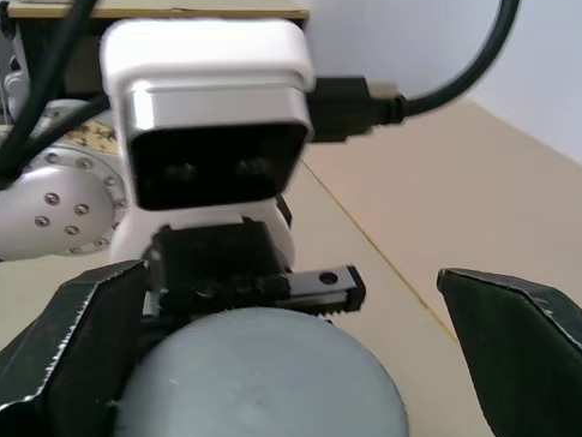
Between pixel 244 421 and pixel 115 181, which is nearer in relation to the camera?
pixel 244 421

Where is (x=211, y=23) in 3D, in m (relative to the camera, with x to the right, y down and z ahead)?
(-0.018, -0.044, 0.106)

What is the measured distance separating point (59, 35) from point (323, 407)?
0.094m

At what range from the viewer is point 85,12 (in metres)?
0.098

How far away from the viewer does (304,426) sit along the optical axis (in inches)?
3.04

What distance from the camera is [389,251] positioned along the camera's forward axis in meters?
0.463

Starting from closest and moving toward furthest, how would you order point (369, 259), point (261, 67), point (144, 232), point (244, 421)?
point (244, 421)
point (261, 67)
point (144, 232)
point (369, 259)

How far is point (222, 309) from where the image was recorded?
0.125 meters

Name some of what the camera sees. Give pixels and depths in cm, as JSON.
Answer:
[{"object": "lid", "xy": [265, 400], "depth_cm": 8.0}]

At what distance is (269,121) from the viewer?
10.2 cm

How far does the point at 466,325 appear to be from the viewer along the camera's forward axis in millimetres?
94

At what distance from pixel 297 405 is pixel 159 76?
7.0 centimetres

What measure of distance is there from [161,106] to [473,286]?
2.80 inches

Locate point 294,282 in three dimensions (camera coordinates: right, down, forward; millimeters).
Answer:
(1, 19, 137)

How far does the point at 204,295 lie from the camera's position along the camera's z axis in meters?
0.123

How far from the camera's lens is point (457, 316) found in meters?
0.097

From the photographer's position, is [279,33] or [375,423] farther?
[279,33]

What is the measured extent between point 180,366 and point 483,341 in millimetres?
55
